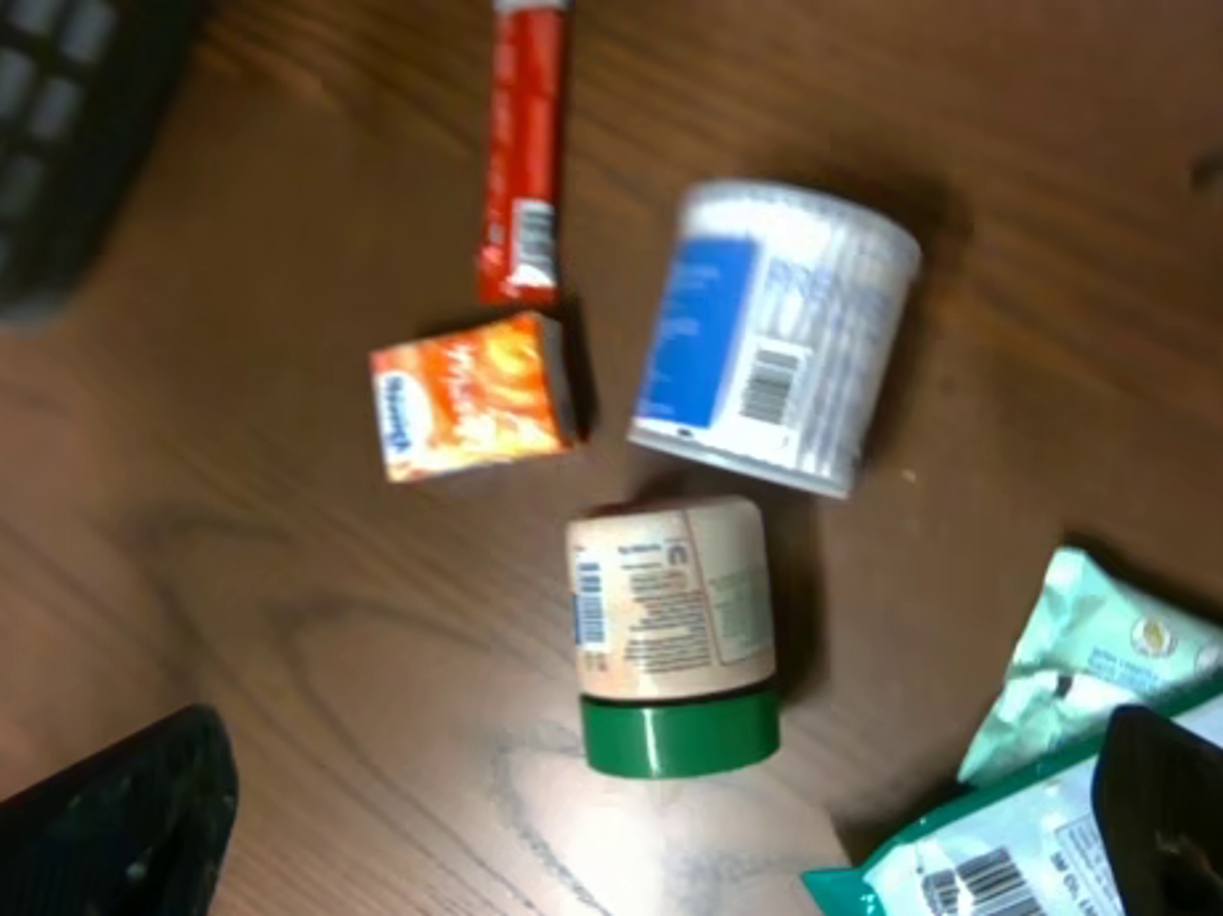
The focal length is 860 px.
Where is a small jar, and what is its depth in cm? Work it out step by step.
Pixel: (669, 558)
Opposite edges: (662, 505), (686, 775)
Apparent span = √((686 - 662)² + (775 - 505)²) = 271 px
True span ≈ 8.2 cm
Distance from the camera = focal length · true span / apparent span = 860 · 8.2 / 271 = 26.0 cm
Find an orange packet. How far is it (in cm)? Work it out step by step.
Pixel: (476, 407)
Opposite edges: (378, 413), (563, 378)
Apparent span = √((563 - 378)² + (413 - 378)²) = 188 px
True span ≈ 7.5 cm
Distance from the camera = focal length · true span / apparent span = 860 · 7.5 / 188 = 34.3 cm
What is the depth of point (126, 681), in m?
0.396
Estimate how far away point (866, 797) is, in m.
0.305
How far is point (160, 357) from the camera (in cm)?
40.3
